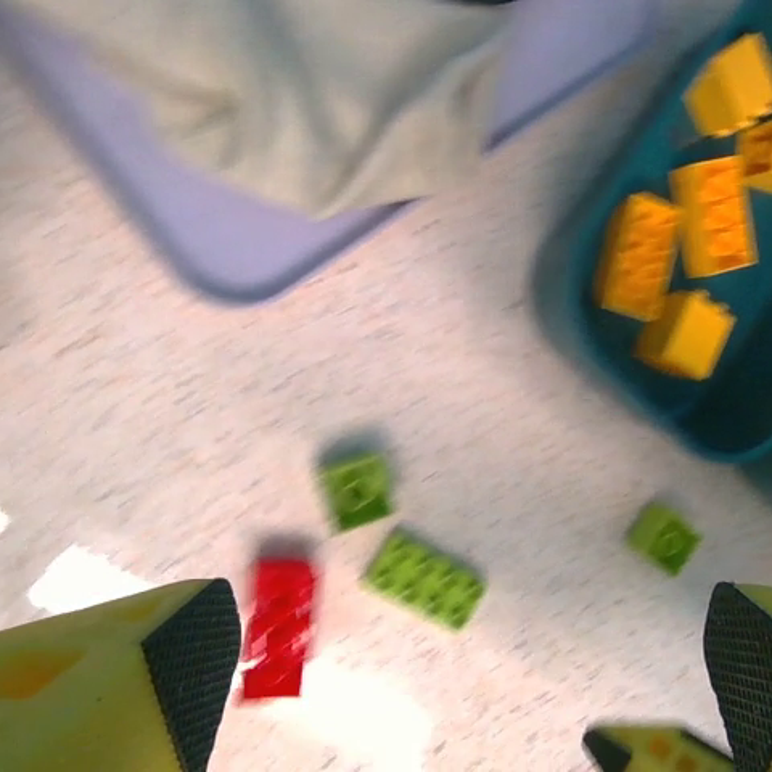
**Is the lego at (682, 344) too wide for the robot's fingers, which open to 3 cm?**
yes

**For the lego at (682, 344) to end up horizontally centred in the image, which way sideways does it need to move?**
left

